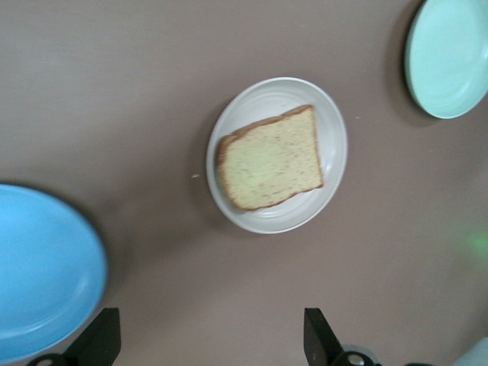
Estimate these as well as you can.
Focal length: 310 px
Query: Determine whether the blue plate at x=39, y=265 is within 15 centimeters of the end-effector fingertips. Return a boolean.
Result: False
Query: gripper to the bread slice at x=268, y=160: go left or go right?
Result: right
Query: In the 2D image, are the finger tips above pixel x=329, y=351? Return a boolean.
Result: True
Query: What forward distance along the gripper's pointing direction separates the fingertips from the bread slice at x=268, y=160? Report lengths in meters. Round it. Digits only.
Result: 0.25
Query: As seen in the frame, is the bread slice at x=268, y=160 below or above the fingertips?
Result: Above
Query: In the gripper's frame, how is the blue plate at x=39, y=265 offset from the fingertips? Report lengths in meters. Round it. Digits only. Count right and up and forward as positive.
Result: -0.20, -0.03, 0.17
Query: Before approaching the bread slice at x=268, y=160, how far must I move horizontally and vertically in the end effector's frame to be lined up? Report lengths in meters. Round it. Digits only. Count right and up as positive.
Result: 0.06, 0.09
